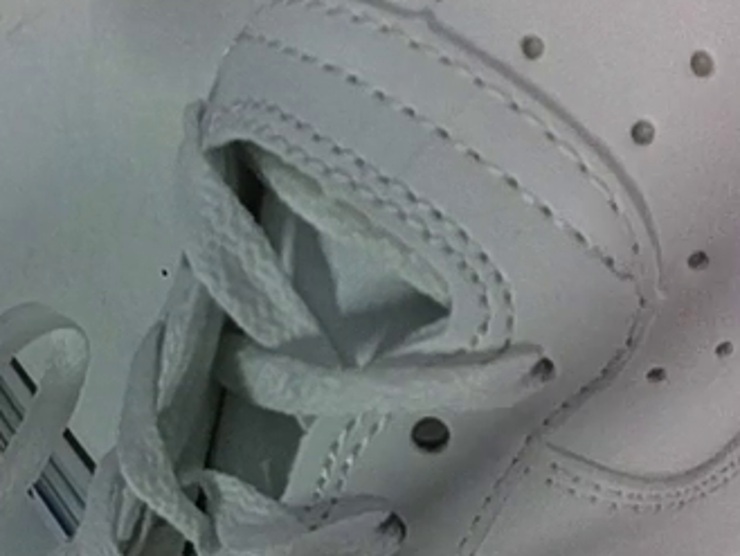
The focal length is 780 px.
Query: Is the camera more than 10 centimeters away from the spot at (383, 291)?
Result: no
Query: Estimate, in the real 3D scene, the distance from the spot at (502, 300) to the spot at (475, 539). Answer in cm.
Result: about 3.0 centimeters
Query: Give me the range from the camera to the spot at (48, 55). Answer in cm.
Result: about 25.7 centimeters
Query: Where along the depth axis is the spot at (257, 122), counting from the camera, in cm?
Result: about 7.3 centimeters
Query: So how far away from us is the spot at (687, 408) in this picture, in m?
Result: about 0.071 meters
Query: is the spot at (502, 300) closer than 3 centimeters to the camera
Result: no
